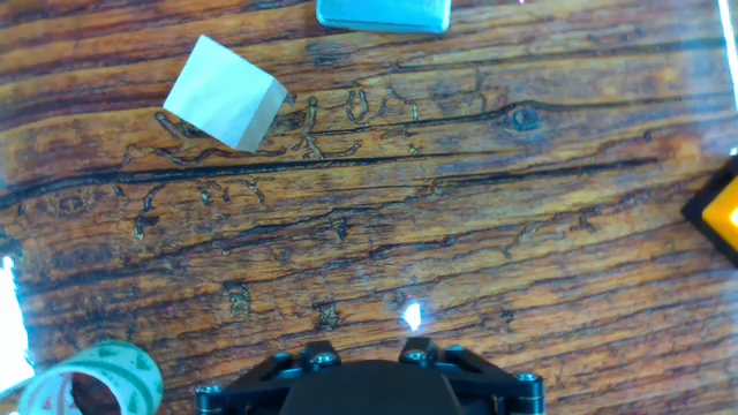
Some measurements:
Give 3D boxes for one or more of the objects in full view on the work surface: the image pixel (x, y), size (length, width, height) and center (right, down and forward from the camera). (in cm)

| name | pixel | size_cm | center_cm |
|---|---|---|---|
| white cube | [217, 91] | [6.7, 5.9, 6.1] | [-10.4, -8.3, 40.7] |

